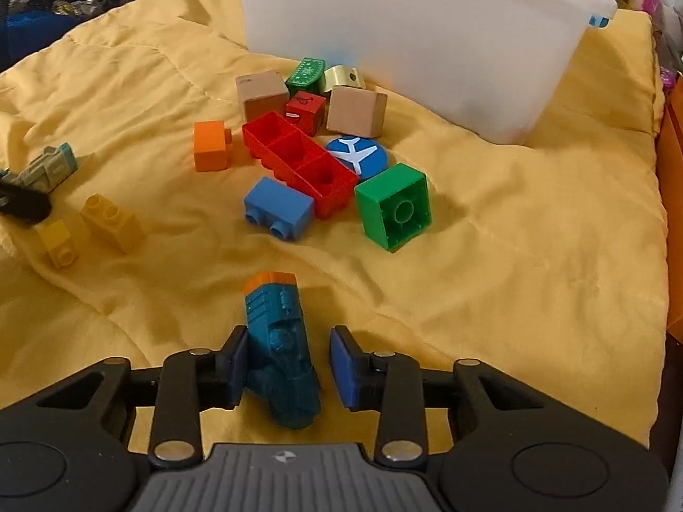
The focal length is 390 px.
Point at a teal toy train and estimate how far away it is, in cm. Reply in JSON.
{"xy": [283, 355], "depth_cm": 12.0}
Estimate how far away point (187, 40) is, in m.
0.289
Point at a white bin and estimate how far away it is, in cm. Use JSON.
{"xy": [426, 13], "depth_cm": 19.0}
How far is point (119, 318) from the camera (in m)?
0.160
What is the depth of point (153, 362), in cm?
14.8
